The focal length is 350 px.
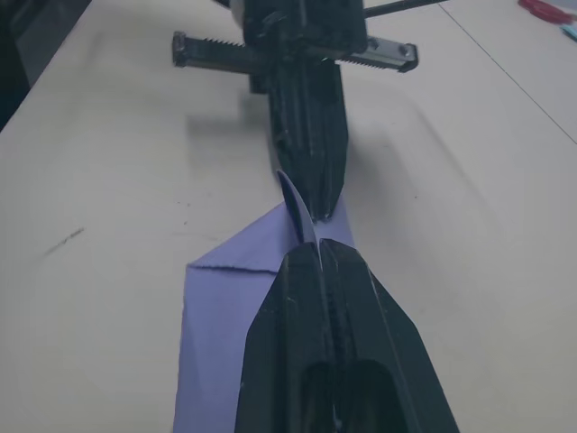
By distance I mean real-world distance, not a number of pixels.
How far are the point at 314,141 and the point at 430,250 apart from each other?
8.2 centimetres

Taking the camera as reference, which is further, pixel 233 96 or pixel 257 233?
pixel 233 96

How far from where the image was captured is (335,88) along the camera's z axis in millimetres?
160

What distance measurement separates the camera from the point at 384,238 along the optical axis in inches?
6.81

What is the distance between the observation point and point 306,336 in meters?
0.062

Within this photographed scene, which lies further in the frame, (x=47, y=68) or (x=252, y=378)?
(x=47, y=68)

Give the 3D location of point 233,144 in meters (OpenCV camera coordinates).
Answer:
(-0.029, -0.037, 0.187)

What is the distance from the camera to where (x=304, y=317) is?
6.5cm

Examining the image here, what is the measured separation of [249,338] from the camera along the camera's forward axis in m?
0.067

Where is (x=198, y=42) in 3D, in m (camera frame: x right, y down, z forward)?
(-0.040, -0.077, 0.157)

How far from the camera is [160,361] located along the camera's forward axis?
116mm

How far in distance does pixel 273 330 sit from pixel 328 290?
0.57 inches

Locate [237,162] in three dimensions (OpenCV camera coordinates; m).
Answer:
(-0.026, -0.026, 0.179)

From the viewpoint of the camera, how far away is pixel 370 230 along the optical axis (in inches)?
6.83

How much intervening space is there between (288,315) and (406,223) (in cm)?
13.4

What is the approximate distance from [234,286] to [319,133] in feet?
0.242

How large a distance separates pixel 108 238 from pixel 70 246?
0.013 metres

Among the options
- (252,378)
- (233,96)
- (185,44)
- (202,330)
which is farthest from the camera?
(233,96)

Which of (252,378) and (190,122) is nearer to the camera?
(252,378)

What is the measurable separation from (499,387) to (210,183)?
0.500 feet

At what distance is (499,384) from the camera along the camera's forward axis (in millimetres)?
144

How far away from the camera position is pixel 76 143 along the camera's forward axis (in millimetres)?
162

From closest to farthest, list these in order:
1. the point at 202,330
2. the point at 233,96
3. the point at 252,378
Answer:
the point at 252,378 → the point at 202,330 → the point at 233,96
